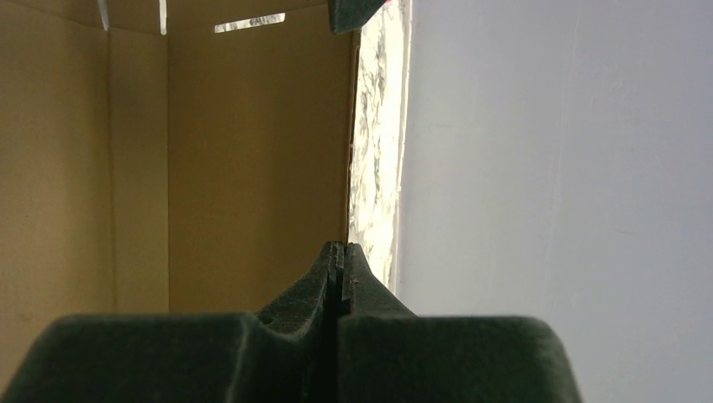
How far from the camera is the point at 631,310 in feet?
1.62

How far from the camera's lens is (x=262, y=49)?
18.8 centimetres

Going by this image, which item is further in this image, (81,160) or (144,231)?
(144,231)

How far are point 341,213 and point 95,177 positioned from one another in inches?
5.98

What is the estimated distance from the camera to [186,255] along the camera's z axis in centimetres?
23.9

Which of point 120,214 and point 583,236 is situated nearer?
point 120,214

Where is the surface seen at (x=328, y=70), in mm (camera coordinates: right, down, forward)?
(-14, -60, 165)

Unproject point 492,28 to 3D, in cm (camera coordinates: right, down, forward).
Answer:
(19.9, -26.1, 53.8)

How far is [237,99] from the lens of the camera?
0.661 feet

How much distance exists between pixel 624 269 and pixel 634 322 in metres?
0.07

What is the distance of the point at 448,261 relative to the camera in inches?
24.36

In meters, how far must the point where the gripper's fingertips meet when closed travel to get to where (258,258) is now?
0.07

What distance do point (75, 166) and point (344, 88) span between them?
0.516 feet

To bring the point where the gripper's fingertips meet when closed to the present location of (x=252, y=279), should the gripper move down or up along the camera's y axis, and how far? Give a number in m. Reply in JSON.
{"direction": "down", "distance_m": 0.023}

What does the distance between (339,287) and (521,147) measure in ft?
1.69

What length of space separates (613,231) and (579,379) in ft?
0.76

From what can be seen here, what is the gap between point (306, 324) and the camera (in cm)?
6.7

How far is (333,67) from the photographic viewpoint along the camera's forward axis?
164 mm

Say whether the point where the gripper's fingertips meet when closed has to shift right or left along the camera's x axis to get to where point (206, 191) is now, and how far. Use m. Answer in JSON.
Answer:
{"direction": "left", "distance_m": 0.088}

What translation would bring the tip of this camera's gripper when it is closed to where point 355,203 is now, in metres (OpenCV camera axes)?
(0.001, -0.019, 0.336)

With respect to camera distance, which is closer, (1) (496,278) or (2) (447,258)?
(1) (496,278)

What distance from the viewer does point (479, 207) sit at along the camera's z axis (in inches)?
22.87

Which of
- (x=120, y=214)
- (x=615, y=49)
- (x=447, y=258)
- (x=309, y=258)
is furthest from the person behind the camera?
(x=447, y=258)

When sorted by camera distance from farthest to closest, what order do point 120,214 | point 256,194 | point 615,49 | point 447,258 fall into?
point 447,258 → point 615,49 → point 120,214 → point 256,194

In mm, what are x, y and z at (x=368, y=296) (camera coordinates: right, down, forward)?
(2, 22, 88)

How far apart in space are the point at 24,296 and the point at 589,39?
620mm

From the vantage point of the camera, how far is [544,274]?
54.3 centimetres
